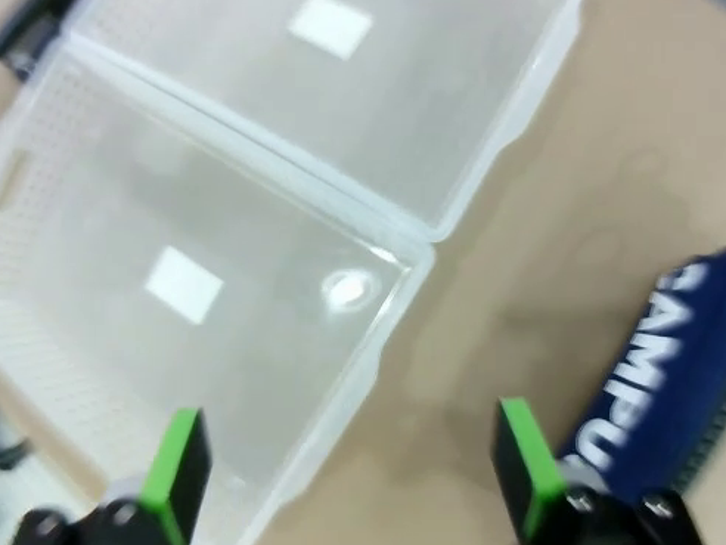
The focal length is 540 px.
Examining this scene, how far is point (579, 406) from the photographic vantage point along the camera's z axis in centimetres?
30.7

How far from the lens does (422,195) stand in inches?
12.74

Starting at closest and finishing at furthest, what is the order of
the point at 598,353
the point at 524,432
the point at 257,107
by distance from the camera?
the point at 524,432
the point at 598,353
the point at 257,107

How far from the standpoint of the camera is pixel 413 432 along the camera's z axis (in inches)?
12.67

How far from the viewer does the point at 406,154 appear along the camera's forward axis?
12.88 inches

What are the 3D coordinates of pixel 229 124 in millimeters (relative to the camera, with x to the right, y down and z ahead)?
(-72, -80, 276)

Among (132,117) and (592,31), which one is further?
(132,117)

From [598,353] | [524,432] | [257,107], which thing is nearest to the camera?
[524,432]

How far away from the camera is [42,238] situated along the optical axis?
14.49 inches

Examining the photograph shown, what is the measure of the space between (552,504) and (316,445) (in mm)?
181

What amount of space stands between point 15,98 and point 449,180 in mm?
374

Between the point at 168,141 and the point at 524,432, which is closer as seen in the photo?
the point at 524,432

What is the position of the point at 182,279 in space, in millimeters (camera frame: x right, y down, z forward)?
(-122, 5, 349)

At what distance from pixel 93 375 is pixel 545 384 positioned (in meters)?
0.310

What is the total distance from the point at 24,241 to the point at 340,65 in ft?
0.889

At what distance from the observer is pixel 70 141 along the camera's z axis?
1.140ft

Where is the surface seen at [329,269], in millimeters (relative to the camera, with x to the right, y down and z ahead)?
(-21, -2, 333)

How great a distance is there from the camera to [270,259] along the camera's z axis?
34.0cm

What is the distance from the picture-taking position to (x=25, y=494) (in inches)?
20.01

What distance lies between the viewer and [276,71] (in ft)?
1.130

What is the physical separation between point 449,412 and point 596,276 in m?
0.124

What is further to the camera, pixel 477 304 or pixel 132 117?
pixel 132 117

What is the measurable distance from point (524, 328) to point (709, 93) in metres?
0.211
